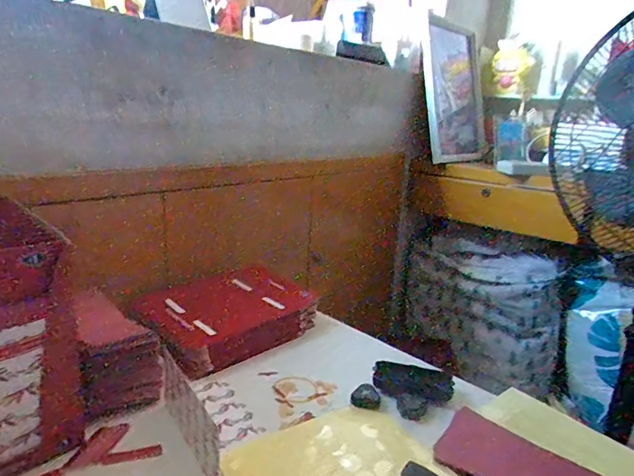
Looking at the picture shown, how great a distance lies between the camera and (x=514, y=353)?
1.408 m

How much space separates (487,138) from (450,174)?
285 mm

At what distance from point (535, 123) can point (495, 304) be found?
619 mm

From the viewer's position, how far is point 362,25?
1.253m

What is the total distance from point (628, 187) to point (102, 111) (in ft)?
2.998

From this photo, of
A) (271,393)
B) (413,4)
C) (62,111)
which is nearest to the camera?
(271,393)

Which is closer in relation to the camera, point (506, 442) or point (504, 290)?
point (506, 442)

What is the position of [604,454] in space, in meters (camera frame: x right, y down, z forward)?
(0.364, 0.274, 0.555)

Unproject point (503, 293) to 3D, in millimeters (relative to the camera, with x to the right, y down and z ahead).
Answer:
(582, 174, 1372)

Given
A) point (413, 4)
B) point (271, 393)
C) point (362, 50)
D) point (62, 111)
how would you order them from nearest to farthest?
point (271, 393)
point (62, 111)
point (362, 50)
point (413, 4)

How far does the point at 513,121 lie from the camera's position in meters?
1.482

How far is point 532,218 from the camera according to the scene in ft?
4.286

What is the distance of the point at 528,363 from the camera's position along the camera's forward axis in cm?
140.7

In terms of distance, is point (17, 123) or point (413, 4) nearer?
point (17, 123)

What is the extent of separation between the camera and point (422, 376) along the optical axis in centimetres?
62.8

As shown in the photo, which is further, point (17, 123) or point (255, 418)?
point (17, 123)

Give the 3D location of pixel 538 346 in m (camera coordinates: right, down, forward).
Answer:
(0.703, 0.345, 1.389)

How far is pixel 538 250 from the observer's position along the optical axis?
4.331 ft

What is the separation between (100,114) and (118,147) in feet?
0.190

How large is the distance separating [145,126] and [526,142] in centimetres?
119.7

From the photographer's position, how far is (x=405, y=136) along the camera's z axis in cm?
140.3

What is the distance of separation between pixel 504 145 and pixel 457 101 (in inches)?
10.81

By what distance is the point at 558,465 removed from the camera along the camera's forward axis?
0.501 meters
